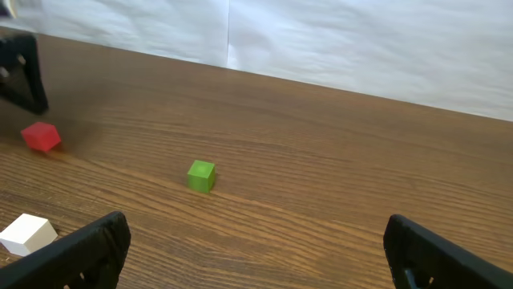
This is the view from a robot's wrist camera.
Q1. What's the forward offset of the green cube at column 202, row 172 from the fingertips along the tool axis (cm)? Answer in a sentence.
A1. For the fingertips to be even with the green cube at column 202, row 172, the arm must advance 19.3 centimetres.

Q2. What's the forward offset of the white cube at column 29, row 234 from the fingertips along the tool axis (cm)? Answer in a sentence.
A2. For the fingertips to be even with the white cube at column 29, row 234, the arm must advance 8.9 centimetres.

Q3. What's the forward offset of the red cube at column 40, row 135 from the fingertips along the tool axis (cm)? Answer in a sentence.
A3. For the fingertips to be even with the red cube at column 40, row 135, the arm must advance 23.2 centimetres.

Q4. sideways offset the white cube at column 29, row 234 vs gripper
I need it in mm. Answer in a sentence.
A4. Lining my fingers up with the white cube at column 29, row 234 takes a sideways move of 200 millimetres to the left.

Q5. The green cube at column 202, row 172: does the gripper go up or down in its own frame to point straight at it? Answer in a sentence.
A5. In gripper coordinates, pointing straight at the green cube at column 202, row 172 requires the gripper to move down.

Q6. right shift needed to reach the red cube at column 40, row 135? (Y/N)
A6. N

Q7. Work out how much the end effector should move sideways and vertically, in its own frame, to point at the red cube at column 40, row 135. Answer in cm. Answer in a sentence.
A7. To line the gripper up with the red cube at column 40, row 135 in its own frame, it should move 28.8 centimetres to the left and 7.5 centimetres down.

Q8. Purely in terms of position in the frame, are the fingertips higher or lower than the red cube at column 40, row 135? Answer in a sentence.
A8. In the frame, the fingertips appear lower than the red cube at column 40, row 135.

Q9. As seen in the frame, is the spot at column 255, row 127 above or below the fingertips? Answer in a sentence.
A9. In the frame, the spot at column 255, row 127 is above the fingertips.

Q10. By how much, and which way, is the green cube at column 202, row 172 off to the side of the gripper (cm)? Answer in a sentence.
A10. The lateral shift required before the jaws line up with the green cube at column 202, row 172 is 6.8 centimetres to the left.

